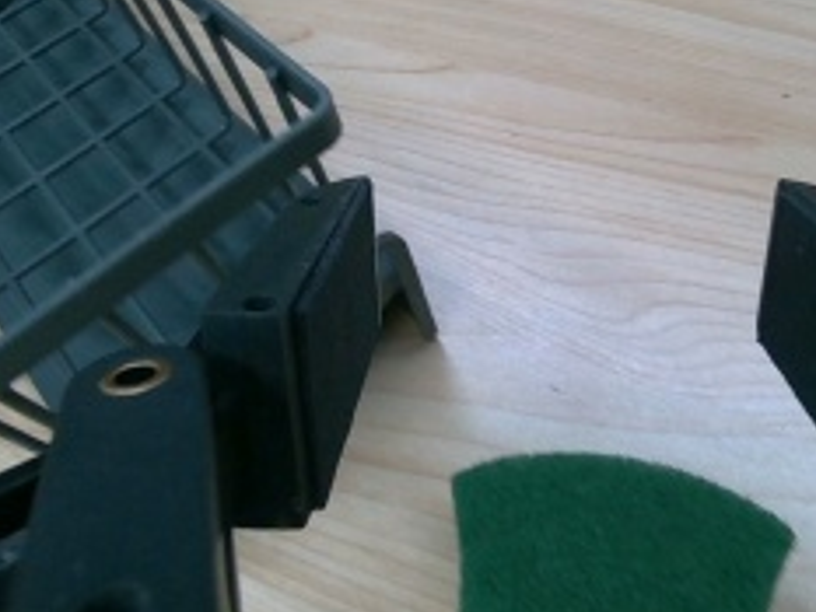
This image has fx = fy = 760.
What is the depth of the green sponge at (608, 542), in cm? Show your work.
Real span ≈ 7.0 cm
Edges: (460, 542), (793, 542)
Span in the image = 793 − 460 = 333 px
Depth = focal length × real span ÷ span in the image = 760 × 7.0 ÷ 333 = 16.0 cm
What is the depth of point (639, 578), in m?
0.157
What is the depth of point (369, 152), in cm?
26.9
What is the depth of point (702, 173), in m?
0.249
